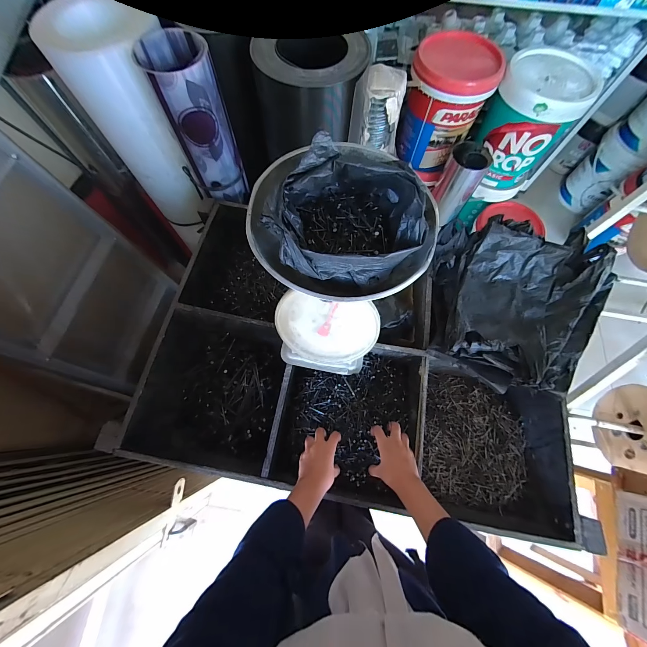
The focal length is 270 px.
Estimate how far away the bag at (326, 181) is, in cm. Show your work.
Endpoints: (259, 217), (437, 217)
Physical span ≈ 21.7 cm
Span in the image = 437 − 259 = 178 px
Distance from the camera = focal length × physical span / span in the image = 270 × 21.7 / 178 = 32.9 cm
